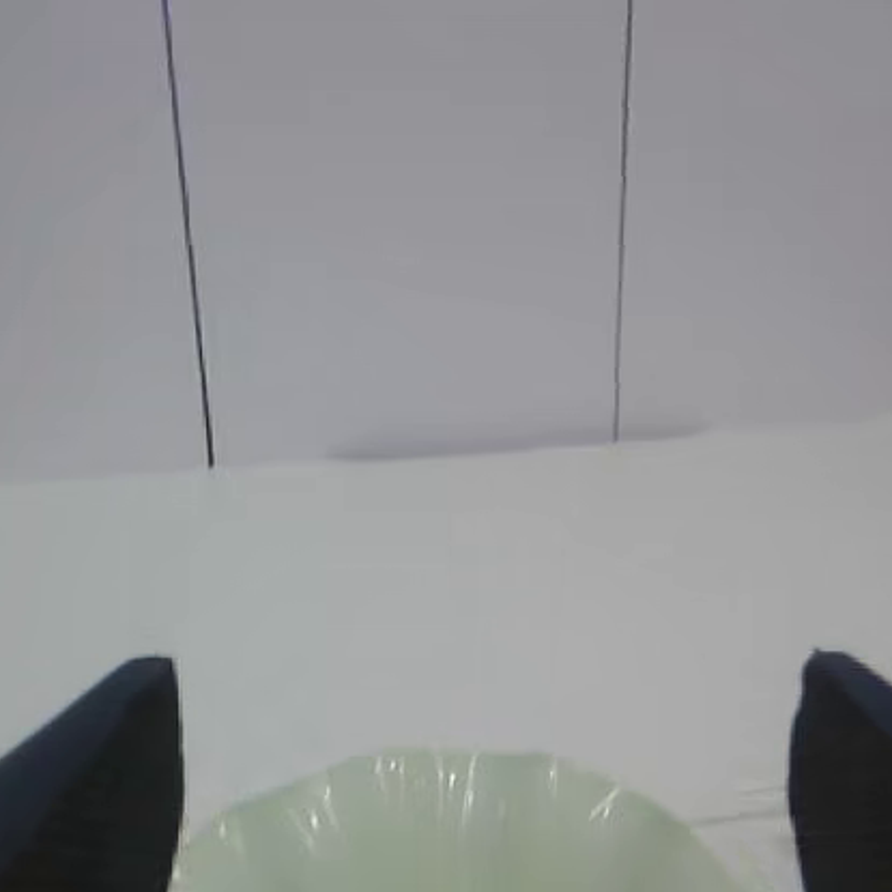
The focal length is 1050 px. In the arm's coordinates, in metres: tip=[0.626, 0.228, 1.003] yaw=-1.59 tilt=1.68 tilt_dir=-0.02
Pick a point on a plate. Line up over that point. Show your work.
Plate: at (635, 850)
Spot straight below the gripper: below the picture
Error right in the picture ≈ 0.063 m
Error up in the picture ≈ 0.247 m
Picture right, in the arm's axes = (cos(yaw), sin(yaw)) = (cos(-1.59), sin(-1.59)) = (-0.019, -1.000)
Picture up, in the arm's axes = (-sin(yaw), cos(yaw)) = (1.000, -0.019)
Move = error right · picture right + error up · picture up = 0.063 · (-0.019, -1.000) + 0.247 · (1.000, -0.019) = (0.246, -0.068) m
Goal = tip + move = (0.626, 0.228) + (0.246, -0.068) = (0.872, 0.160) m
Distance to move = √(0.246² + (-0.068)²) = 0.255 m
Lined up before moving (within 0.02 m)? 0.255 ≥ 0.02, so no
